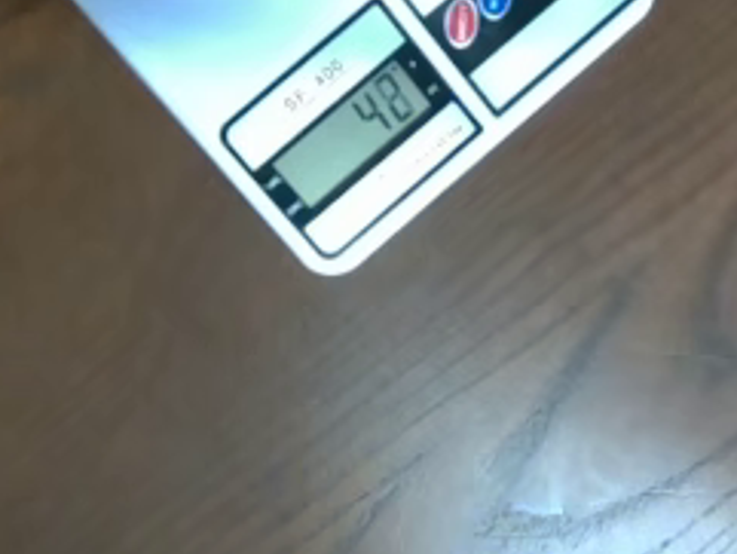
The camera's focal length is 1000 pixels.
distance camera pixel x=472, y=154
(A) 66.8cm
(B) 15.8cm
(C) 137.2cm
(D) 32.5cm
D

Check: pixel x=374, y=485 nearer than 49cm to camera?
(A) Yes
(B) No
A

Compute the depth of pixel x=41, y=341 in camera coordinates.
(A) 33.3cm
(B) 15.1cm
A

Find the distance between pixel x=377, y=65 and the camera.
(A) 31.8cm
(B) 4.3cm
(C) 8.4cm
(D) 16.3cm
A

